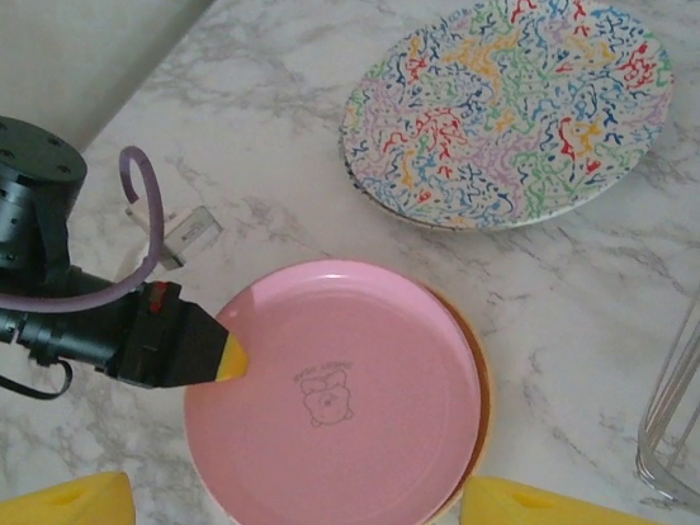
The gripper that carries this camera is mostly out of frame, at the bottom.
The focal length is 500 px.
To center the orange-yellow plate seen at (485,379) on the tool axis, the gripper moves 0.119 meters to the right and 0.102 meters down.
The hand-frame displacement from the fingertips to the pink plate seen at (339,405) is 0.029 meters to the right, 0.136 meters down and 0.219 meters forward.
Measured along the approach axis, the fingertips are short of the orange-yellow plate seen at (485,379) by 0.200 meters.
